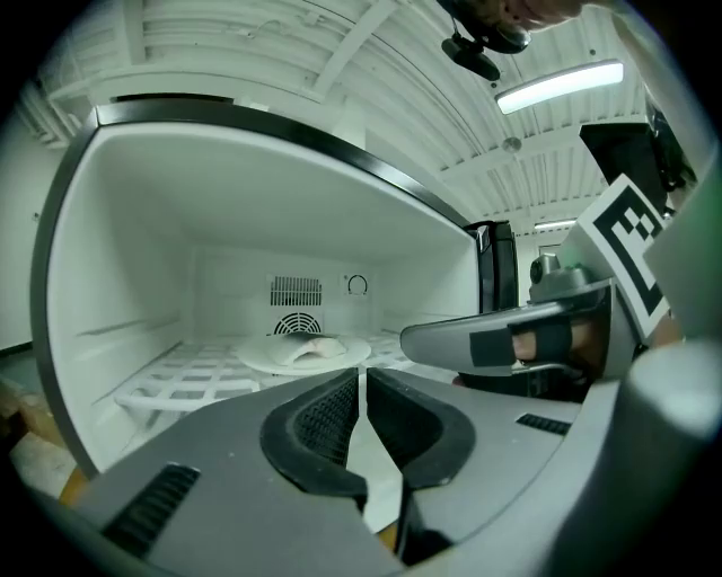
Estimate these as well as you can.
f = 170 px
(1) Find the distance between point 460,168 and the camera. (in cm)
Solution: 214.7
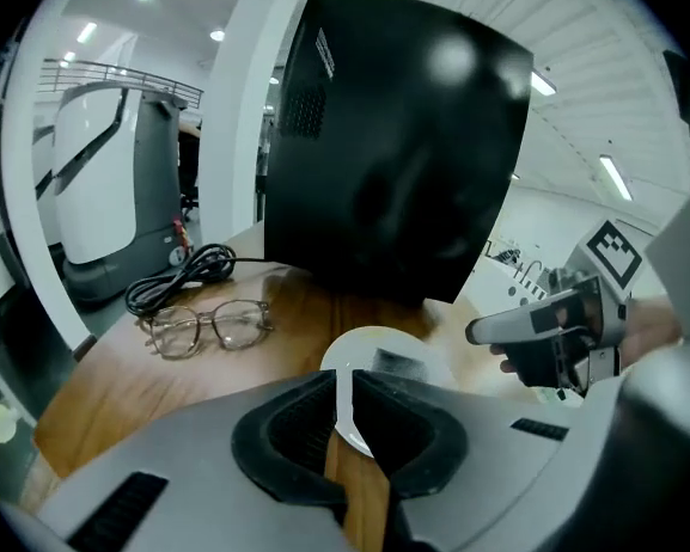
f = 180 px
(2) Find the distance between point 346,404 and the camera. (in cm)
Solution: 17.9
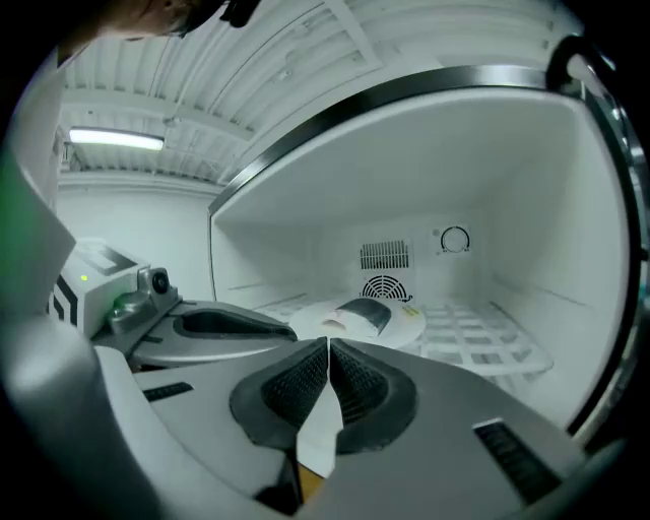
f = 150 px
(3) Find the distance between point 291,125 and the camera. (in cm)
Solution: 165.8
